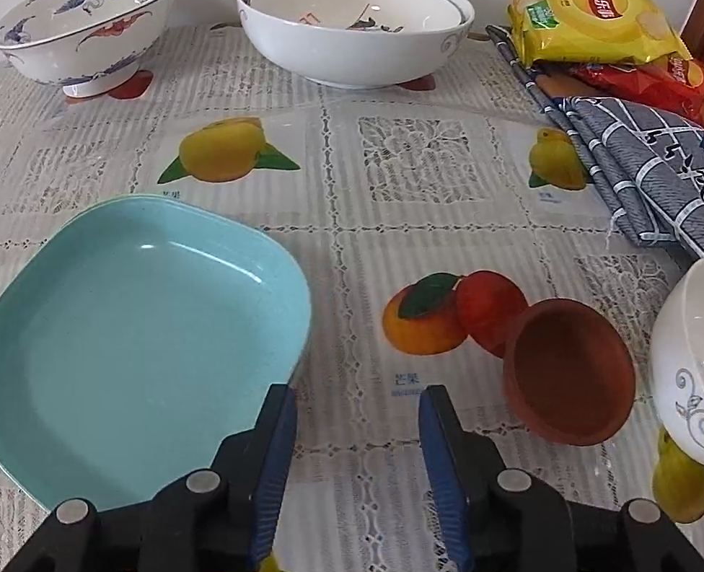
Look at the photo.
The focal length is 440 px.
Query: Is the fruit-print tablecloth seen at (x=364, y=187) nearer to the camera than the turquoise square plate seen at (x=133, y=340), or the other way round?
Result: the turquoise square plate
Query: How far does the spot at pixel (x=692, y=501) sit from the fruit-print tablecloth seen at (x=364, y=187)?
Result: 0.276 meters
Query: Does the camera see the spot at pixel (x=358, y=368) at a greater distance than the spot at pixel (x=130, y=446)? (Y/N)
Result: Y
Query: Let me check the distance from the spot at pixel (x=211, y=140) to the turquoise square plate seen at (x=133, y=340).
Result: 0.147 meters
